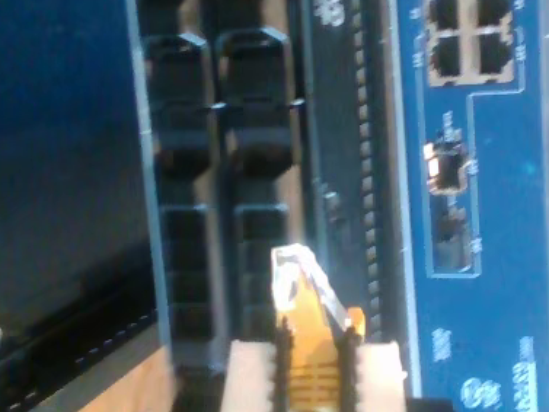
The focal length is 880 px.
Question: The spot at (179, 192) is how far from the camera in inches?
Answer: The depth is 11.5 inches.

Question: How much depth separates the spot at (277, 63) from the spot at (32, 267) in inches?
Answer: Approximately 7.0 inches.

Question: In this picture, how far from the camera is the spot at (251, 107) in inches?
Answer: The depth is 11.0 inches.

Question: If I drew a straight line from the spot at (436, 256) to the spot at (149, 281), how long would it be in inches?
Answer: 12.0 inches or so.

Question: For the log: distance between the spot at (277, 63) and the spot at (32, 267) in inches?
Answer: Straight line: 9.0 inches.

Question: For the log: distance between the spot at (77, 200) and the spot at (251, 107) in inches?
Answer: They're about 9.0 inches apart.

